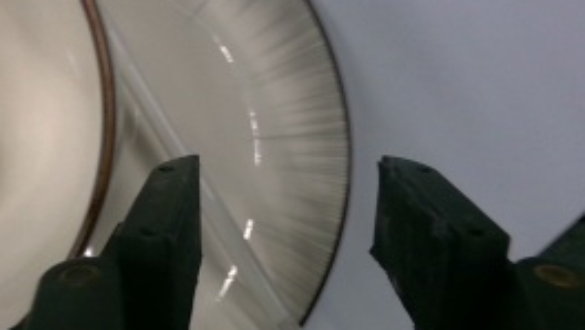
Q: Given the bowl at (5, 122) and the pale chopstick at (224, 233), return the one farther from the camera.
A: The pale chopstick
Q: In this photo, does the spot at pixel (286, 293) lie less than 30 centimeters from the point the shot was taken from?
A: Yes
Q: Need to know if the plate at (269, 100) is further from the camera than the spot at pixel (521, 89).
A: No
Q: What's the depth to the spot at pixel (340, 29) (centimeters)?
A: 17.3 centimeters
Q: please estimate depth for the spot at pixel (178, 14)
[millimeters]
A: 150 millimeters
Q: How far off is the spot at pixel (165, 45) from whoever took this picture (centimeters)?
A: 15.2 centimeters
